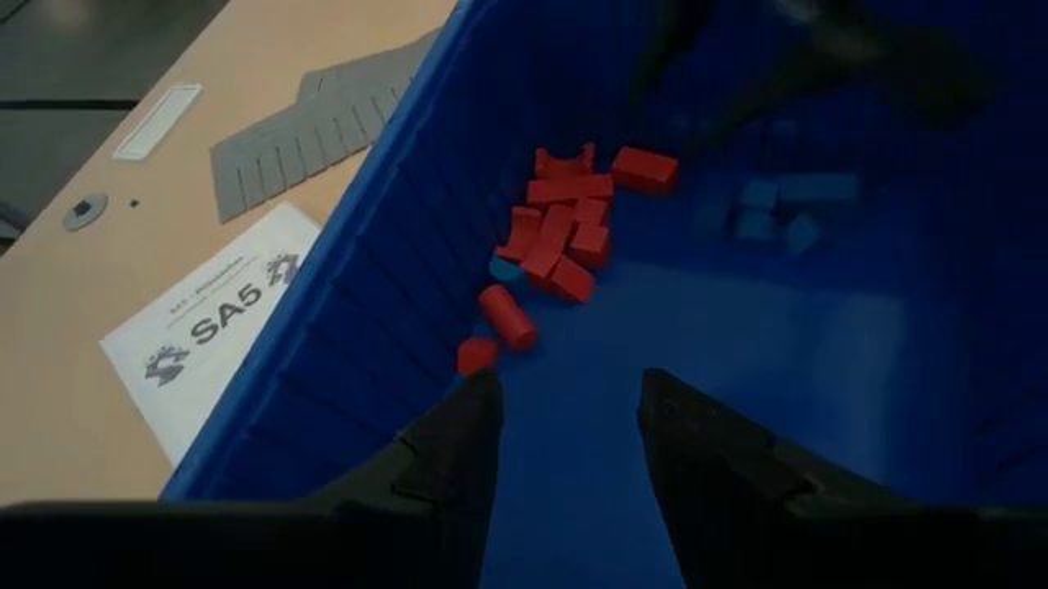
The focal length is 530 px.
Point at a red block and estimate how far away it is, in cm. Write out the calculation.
Pixel: (642, 169)
Endpoints: (612, 163), (674, 179)
Span in pixels = √((674 - 612)² + (179 - 163)²) = 64 px
Actual span ≈ 6.2 cm
Distance from the camera = focal length · actual span / span in pixels = 530 · 6.2 / 64 = 51.3 cm
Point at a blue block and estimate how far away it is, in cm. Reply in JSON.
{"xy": [803, 234], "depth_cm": 46.3}
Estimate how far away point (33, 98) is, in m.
2.912
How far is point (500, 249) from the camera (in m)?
0.520
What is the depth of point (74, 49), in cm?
311.3
